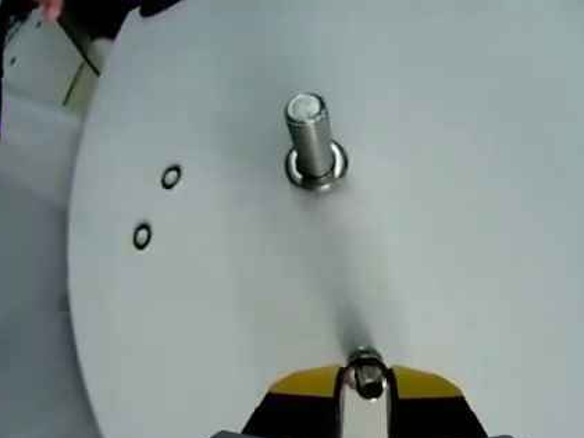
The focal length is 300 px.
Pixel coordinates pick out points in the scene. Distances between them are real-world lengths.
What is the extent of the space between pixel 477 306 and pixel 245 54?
0.264m

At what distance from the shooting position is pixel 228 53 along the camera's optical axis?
0.239m

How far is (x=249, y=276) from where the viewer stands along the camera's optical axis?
0.554ft

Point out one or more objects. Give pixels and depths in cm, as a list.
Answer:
- bolt [366,374]: 11.0 cm

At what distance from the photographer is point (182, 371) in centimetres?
15.9

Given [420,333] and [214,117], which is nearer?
[420,333]

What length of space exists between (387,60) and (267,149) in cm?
12.0

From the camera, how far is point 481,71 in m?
0.188

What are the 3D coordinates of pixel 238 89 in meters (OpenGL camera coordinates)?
(-0.046, 0.102, -0.219)

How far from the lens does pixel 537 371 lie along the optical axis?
0.374ft

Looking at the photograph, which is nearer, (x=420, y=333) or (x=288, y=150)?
(x=420, y=333)

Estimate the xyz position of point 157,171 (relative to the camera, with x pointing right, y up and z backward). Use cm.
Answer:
(-10.4, 3.7, -20.9)

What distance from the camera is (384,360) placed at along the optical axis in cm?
13.9

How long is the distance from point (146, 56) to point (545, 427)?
1.610ft

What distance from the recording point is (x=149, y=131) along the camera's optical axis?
0.743ft

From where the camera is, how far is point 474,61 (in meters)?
0.193

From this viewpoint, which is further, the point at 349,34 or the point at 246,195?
the point at 349,34

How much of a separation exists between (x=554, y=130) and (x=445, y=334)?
0.617 ft
